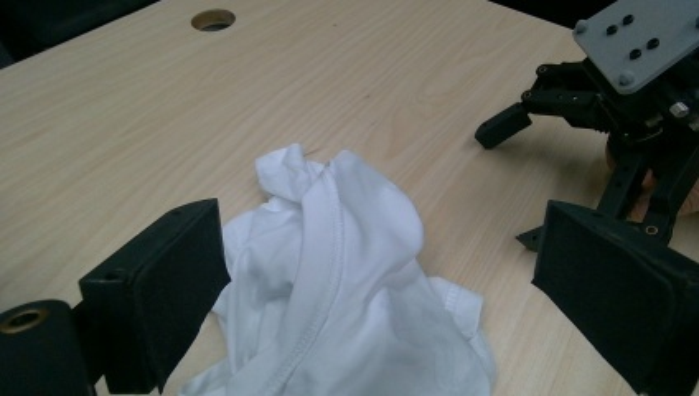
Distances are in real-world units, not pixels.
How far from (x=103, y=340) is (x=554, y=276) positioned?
97mm

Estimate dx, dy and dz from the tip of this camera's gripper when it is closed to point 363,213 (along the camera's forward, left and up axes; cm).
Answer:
(9.5, 0.2, -0.1)

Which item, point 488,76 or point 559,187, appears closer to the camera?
point 559,187

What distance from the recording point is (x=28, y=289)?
21.9cm

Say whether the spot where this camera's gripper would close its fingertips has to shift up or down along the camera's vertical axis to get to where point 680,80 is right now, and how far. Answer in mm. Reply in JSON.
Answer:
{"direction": "up", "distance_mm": 68}

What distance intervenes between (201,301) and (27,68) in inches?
16.36

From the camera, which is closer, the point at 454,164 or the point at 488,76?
the point at 454,164

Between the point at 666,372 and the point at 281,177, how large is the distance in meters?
0.21

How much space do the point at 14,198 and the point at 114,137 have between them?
80 mm

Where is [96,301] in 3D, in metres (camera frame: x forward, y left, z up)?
(0.060, 0.043, -0.017)

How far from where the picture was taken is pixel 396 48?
38.6 cm

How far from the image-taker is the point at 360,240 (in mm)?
192

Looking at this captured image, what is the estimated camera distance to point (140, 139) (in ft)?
0.97

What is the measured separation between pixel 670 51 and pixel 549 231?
0.15 meters

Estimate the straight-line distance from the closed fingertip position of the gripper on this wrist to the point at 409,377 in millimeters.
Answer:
86

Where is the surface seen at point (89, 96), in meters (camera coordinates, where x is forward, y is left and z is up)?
(0.326, 0.239, 0.093)

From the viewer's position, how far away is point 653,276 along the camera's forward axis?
63 mm

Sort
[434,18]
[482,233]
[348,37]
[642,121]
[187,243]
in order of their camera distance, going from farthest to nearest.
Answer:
1. [434,18]
2. [348,37]
3. [482,233]
4. [642,121]
5. [187,243]

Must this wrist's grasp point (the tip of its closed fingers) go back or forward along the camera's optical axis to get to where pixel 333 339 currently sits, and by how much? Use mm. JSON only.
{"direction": "forward", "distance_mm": 42}

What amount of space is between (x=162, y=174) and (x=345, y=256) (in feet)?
0.58

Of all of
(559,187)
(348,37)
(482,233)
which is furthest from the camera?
(348,37)

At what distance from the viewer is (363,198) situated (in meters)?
0.22

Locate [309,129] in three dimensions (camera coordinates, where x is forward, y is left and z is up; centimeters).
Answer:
(30.9, 3.5, 5.9)

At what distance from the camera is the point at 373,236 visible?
0.20 meters

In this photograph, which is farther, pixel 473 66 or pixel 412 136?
pixel 473 66

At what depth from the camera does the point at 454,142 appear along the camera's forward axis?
306 mm

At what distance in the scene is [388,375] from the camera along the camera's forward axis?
0.504 ft
